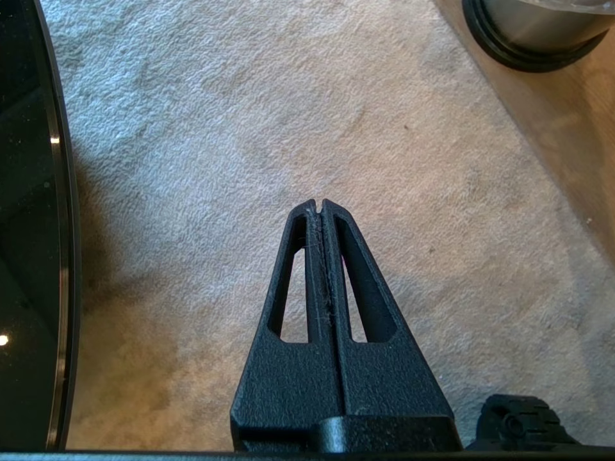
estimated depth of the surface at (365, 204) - 25.2 in.
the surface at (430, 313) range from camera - 25.4 in.
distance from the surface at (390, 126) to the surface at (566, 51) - 10.8 in.
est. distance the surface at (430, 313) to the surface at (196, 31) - 21.7 in.
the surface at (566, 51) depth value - 25.2 in.
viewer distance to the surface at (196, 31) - 24.6 in.
